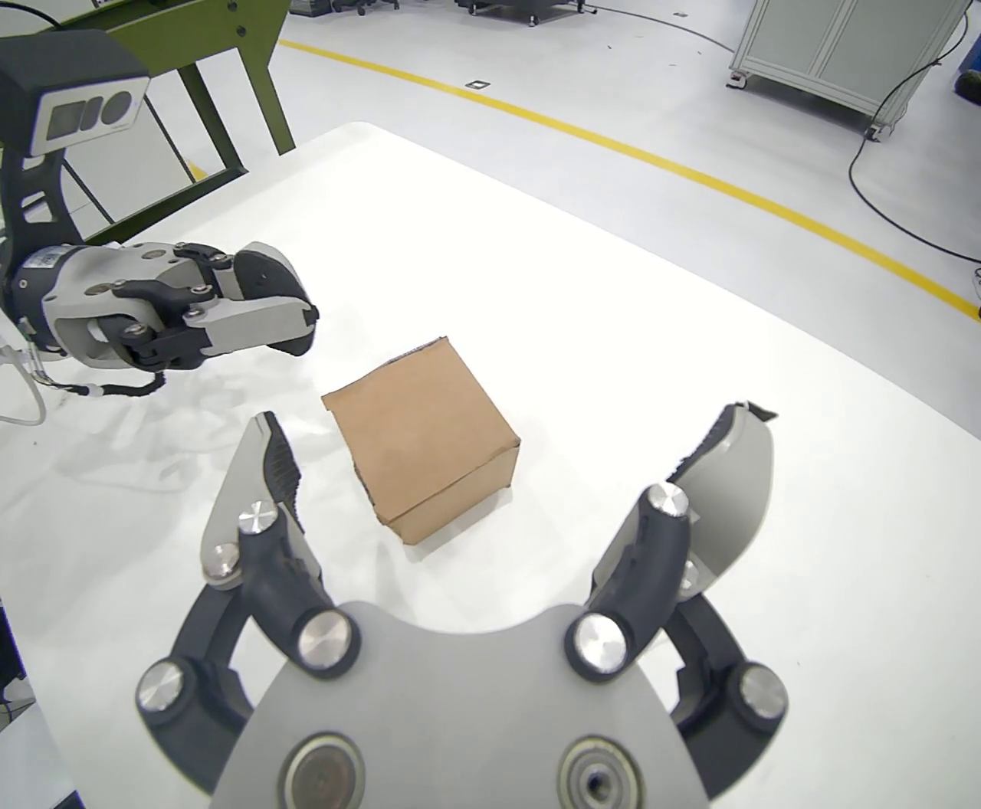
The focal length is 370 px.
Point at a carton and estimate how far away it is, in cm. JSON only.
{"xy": [424, 437], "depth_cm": 19.3}
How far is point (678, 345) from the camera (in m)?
0.31
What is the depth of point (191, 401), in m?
0.30
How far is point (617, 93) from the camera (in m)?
2.05
